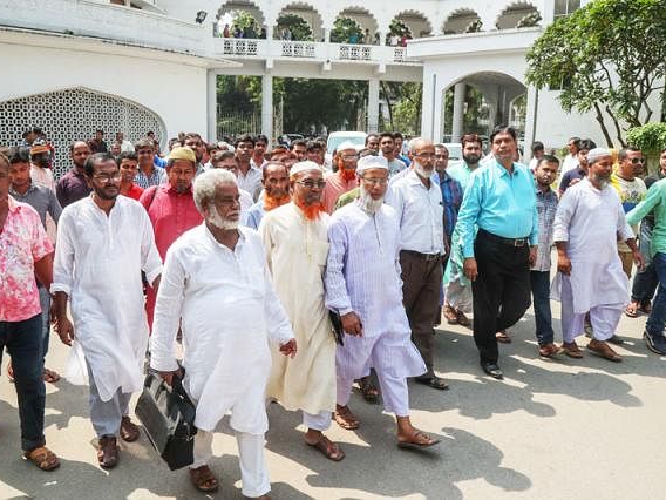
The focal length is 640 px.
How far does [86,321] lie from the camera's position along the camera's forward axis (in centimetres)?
351

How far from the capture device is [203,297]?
9.68 feet

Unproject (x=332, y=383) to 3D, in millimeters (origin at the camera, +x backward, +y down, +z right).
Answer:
(-3699, 772, -3)

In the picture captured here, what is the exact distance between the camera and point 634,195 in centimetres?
669

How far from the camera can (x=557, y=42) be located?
19.2 metres

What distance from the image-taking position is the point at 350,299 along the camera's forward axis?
3.80 metres

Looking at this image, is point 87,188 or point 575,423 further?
point 87,188

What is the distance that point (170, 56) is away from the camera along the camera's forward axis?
1629 centimetres

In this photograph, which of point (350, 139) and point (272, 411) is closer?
point (272, 411)

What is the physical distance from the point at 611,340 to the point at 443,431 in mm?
2694

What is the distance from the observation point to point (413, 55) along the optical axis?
26.9 m

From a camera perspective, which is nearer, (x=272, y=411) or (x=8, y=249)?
(x=8, y=249)

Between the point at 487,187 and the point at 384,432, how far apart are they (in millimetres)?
2083

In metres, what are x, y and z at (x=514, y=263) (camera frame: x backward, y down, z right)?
(-4.99, 0.11, 1.41)

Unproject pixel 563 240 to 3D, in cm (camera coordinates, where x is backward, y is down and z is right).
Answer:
(-548, -9, 197)

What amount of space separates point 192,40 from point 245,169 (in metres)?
11.6

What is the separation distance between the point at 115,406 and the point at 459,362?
2.91 m

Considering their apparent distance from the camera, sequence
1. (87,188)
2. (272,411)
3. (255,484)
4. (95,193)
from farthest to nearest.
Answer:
(87,188)
(272,411)
(95,193)
(255,484)

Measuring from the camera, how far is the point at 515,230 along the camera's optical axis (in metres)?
4.93

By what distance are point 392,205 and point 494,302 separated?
1164mm

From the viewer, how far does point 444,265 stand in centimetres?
624

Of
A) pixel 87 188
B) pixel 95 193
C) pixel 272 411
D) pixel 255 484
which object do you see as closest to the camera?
pixel 255 484

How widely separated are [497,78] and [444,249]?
26.0 metres
